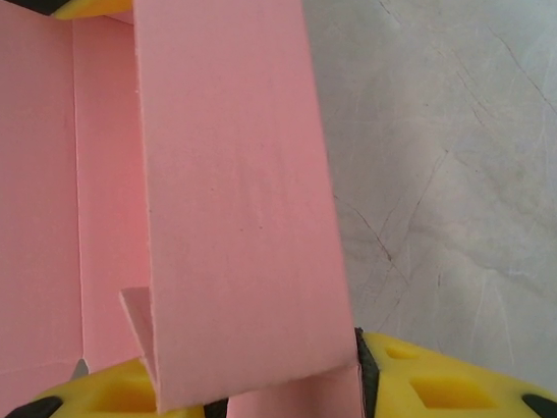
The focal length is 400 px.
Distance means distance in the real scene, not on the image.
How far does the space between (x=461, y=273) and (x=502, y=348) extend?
3.5 centimetres

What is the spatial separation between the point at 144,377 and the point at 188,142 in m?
0.04

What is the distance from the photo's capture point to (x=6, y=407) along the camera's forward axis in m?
0.13

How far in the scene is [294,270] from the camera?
8.1 cm

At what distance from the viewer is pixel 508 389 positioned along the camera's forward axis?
0.06m

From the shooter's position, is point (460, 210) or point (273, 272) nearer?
point (273, 272)

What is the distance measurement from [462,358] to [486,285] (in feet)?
0.11

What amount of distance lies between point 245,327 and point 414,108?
0.15m

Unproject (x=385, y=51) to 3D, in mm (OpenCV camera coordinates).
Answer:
(53, -78, 195)

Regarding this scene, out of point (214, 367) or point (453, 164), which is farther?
point (453, 164)

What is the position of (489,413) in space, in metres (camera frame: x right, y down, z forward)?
(0.030, 0.029, 0.057)

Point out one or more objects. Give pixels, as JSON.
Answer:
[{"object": "box floor", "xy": [23, 193]}]

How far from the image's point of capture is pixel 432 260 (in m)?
0.17

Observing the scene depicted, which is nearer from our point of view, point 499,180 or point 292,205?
point 292,205

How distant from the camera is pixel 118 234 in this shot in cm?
15.4

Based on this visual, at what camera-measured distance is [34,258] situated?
143mm

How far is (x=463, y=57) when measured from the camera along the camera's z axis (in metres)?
0.20

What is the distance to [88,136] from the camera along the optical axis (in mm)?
159
